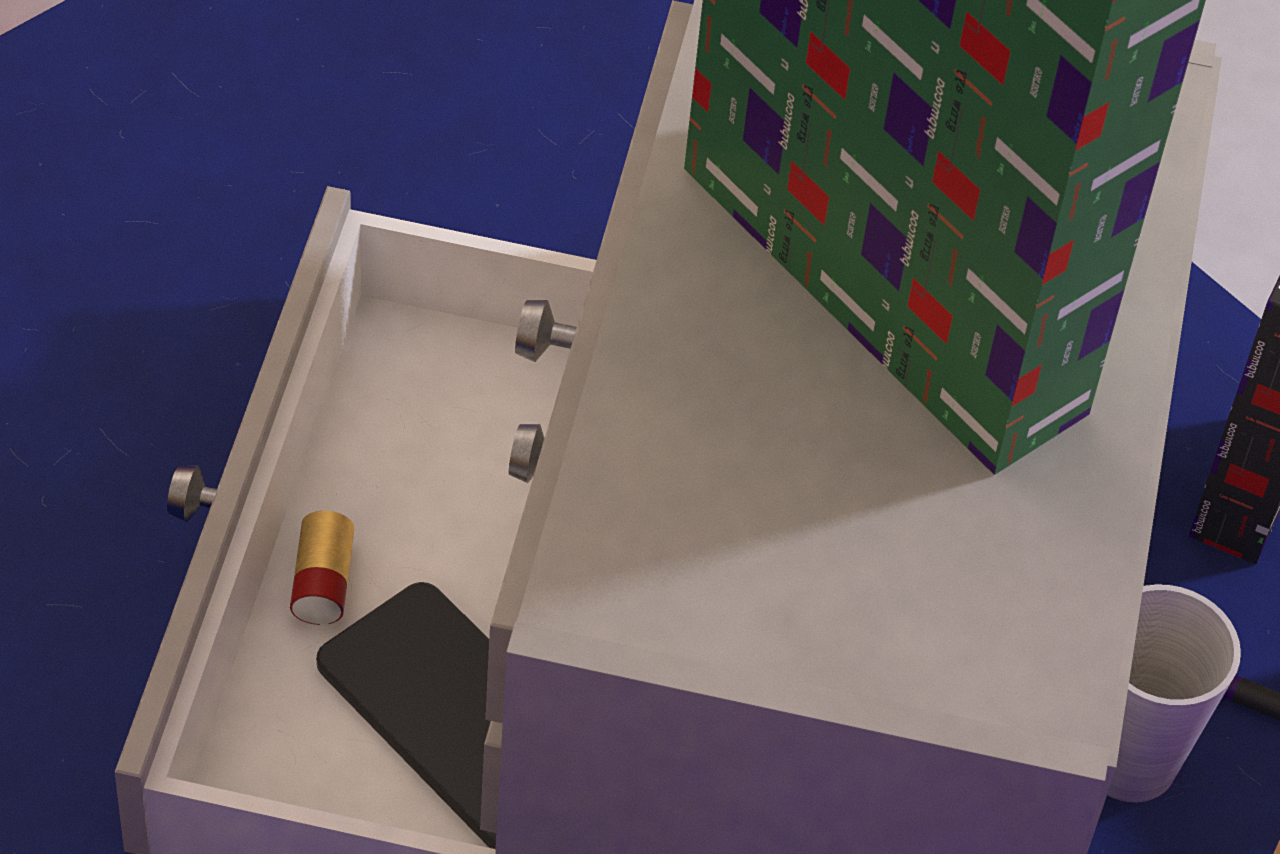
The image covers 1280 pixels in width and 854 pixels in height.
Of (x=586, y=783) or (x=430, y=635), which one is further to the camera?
(x=430, y=635)

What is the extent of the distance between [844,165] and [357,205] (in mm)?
517

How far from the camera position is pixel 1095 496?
1.362 metres

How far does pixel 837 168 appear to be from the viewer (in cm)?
134.8

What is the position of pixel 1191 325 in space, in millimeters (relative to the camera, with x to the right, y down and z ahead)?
(294, -54, 1790)

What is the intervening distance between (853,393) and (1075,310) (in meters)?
0.120

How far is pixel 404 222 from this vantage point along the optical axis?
66.95 inches

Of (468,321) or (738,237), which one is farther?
(468,321)

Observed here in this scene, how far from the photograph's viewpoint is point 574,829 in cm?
139.4

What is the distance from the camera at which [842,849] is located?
136.1 centimetres

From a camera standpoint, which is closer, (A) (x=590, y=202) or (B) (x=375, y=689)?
(B) (x=375, y=689)

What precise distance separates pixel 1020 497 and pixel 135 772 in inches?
16.37

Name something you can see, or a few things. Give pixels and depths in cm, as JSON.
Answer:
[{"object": "cup", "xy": [1171, 667], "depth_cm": 159.5}]

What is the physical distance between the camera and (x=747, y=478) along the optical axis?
135.7 centimetres

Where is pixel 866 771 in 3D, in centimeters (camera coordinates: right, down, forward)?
(8.9, 13.5, 131.1)

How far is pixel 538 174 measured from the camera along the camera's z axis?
5.987ft

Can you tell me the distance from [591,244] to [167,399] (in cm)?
24.5

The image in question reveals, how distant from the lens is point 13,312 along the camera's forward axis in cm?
174.5
